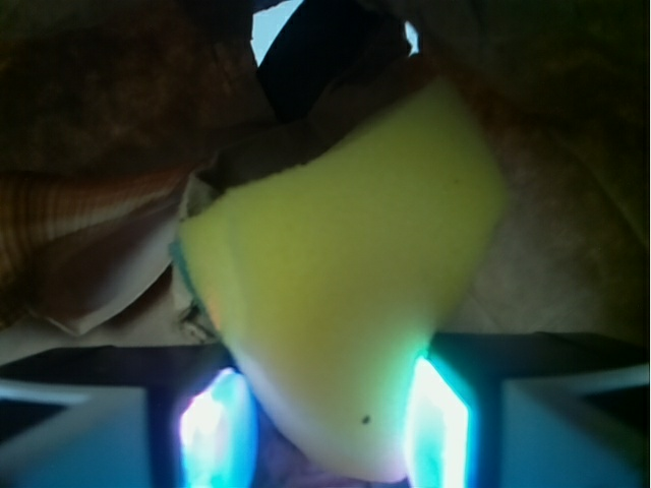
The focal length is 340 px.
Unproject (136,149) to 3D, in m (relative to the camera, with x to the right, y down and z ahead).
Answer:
(-0.041, -0.023, 0.078)

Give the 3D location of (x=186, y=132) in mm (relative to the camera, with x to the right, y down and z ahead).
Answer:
(-30, -29, 82)

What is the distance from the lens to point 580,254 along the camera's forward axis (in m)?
0.07

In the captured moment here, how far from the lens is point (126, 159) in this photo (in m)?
0.08

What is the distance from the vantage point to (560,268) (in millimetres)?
71

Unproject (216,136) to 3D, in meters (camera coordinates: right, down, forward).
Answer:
(-0.024, -0.028, 0.084)

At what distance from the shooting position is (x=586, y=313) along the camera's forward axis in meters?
0.07

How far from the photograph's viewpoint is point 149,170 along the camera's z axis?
0.263ft

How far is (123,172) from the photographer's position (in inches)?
3.06

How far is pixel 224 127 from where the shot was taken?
8.4 centimetres

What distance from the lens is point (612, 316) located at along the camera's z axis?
67mm

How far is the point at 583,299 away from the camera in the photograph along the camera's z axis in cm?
7.0
